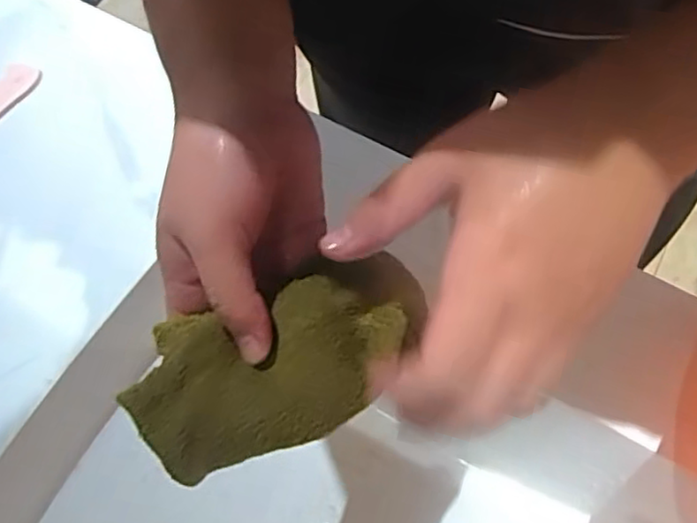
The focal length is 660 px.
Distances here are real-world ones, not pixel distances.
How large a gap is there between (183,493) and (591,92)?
0.467 metres

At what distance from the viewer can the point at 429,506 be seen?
57.7 centimetres

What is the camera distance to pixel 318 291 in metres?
0.333

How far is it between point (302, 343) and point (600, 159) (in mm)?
162

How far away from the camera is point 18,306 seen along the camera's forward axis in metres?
0.530

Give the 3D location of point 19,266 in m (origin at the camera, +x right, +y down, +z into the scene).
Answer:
(-0.264, 0.003, 0.547)

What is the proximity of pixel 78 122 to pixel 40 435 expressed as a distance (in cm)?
27.1

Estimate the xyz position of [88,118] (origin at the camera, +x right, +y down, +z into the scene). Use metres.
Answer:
(-0.232, -0.130, 0.600)

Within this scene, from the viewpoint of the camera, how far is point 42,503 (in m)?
0.532

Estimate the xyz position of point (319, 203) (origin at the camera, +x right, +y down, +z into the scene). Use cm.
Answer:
(-1.5, -3.2, 35.9)

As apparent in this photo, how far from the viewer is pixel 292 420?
1.031 ft

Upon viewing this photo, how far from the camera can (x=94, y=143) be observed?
0.593 metres

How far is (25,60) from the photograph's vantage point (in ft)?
2.014

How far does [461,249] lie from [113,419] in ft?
1.337

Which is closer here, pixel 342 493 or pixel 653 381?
pixel 653 381

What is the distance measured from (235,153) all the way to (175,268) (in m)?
0.065

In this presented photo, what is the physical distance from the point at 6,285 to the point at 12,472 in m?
0.142

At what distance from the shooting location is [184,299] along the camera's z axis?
330 millimetres

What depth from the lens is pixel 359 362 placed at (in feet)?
1.073
